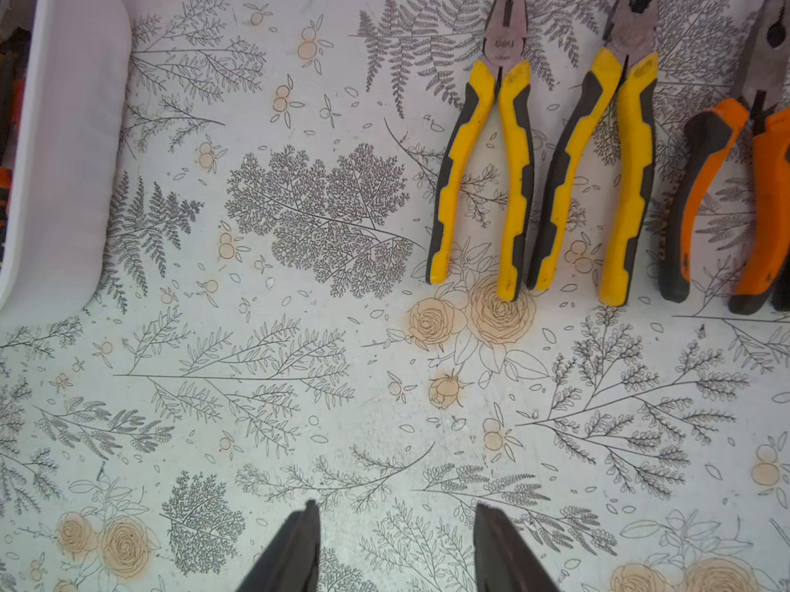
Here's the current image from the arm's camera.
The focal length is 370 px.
Question: Current distance from fingertips to the yellow-handled pliers at (501, 76)?
Answer: Around 0.227 m

Question: Current distance from fingertips to the white storage box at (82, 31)?
Answer: Around 0.304 m

